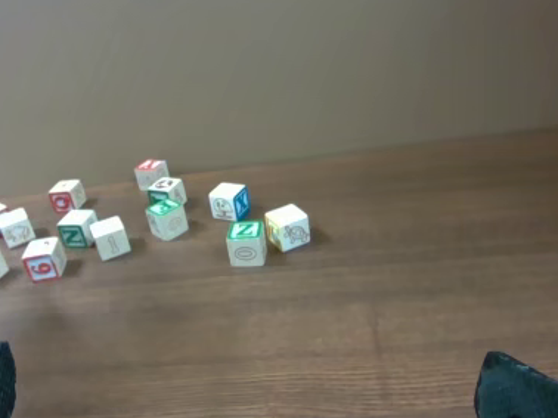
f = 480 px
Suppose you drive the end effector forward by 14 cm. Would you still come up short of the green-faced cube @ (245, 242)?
yes
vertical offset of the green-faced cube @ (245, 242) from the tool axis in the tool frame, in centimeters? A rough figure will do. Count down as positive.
14
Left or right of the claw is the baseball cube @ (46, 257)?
left
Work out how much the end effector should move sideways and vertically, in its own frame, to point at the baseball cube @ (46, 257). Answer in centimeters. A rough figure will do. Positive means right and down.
-19, 17
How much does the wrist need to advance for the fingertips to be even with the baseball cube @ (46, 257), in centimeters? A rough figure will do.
32
